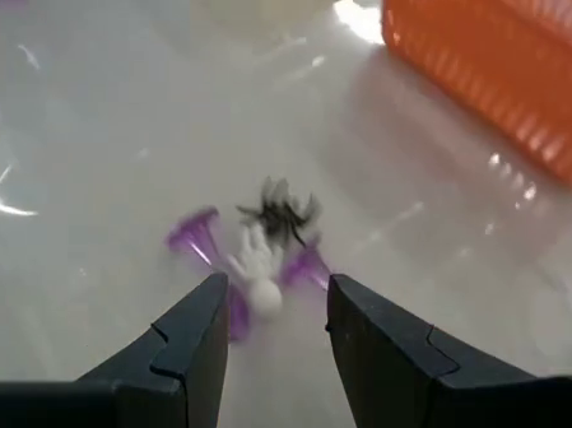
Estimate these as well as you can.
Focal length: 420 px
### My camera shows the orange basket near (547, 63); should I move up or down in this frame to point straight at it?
Up.

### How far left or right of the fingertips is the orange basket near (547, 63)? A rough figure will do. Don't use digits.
Right by ten centimetres.

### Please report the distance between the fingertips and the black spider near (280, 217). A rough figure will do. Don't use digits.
Seven centimetres.

